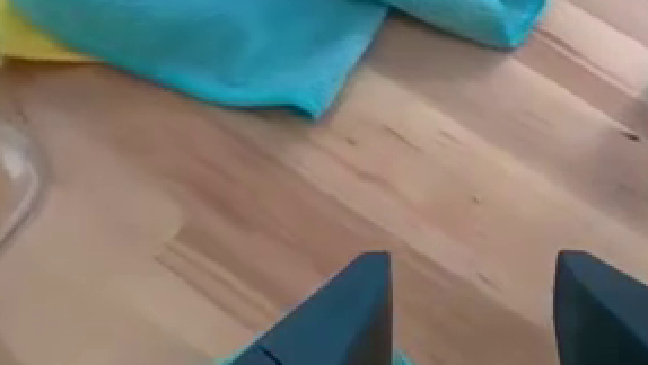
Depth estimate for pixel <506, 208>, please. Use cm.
29.9

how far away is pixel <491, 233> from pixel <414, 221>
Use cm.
3.2

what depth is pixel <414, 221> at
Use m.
0.295

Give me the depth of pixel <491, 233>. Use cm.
29.5

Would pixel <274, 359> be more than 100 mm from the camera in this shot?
Nope

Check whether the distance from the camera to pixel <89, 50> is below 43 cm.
Yep

